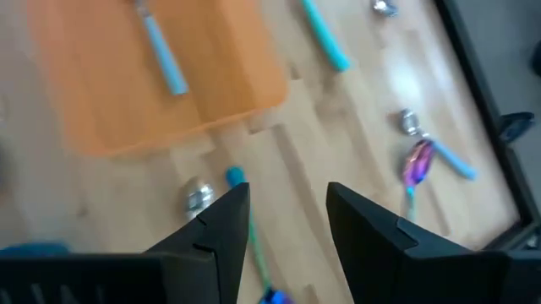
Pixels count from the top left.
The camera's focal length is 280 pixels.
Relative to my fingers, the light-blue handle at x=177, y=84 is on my left.
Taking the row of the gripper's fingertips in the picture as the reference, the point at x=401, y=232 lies below it.
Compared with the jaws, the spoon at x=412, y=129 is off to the right.
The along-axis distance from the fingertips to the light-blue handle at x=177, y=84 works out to 19.7 cm.
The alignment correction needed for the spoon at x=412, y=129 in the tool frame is 18.6 cm right and 5.1 cm down.
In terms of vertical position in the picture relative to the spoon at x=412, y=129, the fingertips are further down.
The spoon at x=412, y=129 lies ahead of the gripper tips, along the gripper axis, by 27.0 cm.
